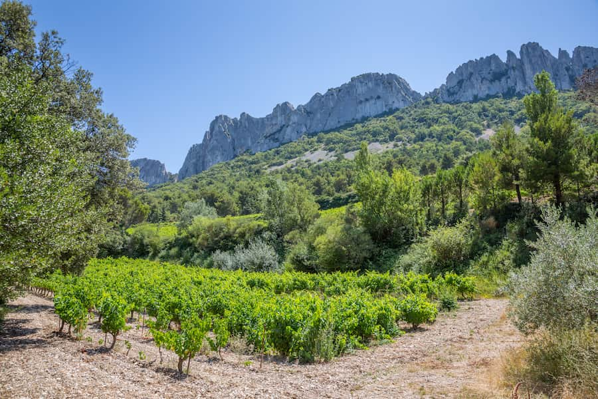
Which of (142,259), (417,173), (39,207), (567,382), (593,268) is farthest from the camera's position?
(417,173)

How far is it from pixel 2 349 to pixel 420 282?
48.4 feet

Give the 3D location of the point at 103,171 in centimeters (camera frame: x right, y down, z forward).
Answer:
(-1108, -156, 1722)

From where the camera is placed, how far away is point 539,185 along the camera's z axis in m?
20.5

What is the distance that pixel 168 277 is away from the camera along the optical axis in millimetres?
19859

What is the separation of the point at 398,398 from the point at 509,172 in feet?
76.4

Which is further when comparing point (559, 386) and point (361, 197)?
point (361, 197)

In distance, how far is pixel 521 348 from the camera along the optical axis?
6445 millimetres

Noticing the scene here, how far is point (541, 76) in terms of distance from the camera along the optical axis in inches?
872

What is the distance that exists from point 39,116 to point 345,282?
1409 cm

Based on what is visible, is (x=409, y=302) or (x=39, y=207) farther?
(x=409, y=302)

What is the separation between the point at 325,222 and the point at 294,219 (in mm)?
8515

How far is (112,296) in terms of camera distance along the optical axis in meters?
11.3

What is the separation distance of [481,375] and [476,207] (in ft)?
76.1

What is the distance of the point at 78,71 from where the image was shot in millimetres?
16734

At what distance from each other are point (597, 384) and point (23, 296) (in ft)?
43.7

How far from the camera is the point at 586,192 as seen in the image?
840 inches

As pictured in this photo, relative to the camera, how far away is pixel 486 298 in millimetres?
14312

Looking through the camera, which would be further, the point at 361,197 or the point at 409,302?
the point at 361,197

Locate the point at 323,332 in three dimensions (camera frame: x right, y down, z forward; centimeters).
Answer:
(63, 334, 763)

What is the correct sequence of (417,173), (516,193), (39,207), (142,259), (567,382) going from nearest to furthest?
1. (567,382)
2. (39,207)
3. (516,193)
4. (142,259)
5. (417,173)

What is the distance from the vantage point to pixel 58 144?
33.9 ft

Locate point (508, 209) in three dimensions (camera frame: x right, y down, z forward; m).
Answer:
(16.42, 0.75, 23.83)
